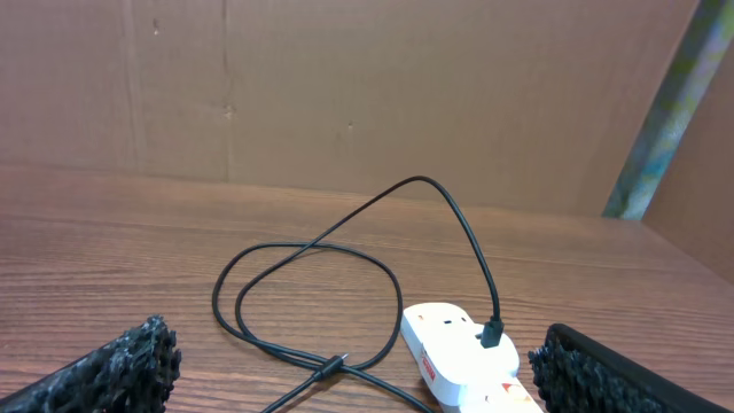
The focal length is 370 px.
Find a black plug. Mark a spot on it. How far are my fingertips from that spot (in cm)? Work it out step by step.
Where the fingertips would meet: at (363, 341), depth ≈ 9.5 cm
Black plug: at (493, 330), depth ≈ 26.6 cm
Ahead = object depth - fingertip depth = 26.6 - 9.5 = 17.1 cm
Right of the fingertips ≈ 9.3 cm
Down from the fingertips ≈ 5.6 cm
Distance = √(ahead² + right² + down²) = √(17.1² + 9.3² + 5.6²) = 20.3 cm
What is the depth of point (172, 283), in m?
0.378
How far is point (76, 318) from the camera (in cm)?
32.3
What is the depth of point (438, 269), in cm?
45.4
